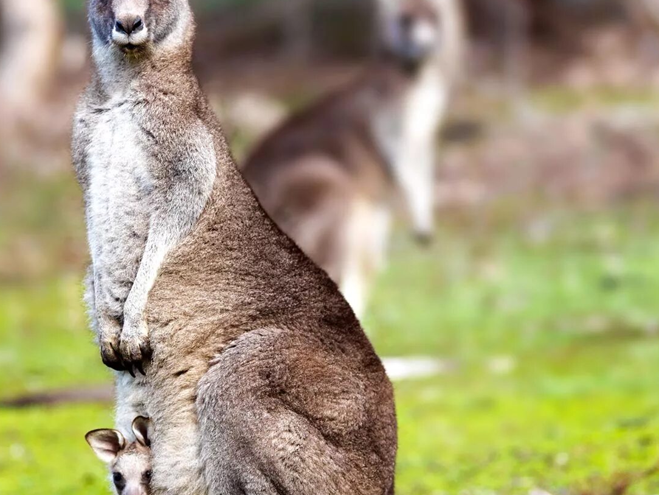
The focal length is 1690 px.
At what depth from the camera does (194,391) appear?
178 inches

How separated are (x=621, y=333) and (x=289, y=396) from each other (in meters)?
6.45

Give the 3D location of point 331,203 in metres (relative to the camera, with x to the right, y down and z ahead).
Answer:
(0.01, -0.25, 9.74)

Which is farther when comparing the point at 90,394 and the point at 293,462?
the point at 90,394

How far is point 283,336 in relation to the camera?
14.8ft

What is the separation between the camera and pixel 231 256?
4673mm

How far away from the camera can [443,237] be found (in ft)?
44.1

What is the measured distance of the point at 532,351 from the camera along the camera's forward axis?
1037cm

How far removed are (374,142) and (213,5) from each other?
43.2 feet

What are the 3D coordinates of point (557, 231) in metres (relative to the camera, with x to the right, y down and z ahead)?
(1.78, -0.13, 13.26)

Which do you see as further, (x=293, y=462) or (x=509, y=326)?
(x=509, y=326)

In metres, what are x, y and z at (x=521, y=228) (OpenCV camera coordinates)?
(1.53, -0.15, 13.49)

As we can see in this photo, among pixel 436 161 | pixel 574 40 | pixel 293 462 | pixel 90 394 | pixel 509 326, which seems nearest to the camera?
pixel 293 462

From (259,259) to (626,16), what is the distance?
16143 millimetres

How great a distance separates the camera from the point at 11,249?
1350 centimetres

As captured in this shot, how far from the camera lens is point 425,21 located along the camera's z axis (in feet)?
37.0

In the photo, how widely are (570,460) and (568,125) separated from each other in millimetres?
8693

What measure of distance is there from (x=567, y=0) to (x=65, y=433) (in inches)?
601

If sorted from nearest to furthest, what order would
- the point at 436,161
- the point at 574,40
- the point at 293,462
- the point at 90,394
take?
the point at 293,462
the point at 90,394
the point at 436,161
the point at 574,40

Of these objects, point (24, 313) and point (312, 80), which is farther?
point (312, 80)

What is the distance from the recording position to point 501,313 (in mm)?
11190

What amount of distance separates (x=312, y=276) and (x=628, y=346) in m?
5.69

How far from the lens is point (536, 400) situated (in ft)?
29.8
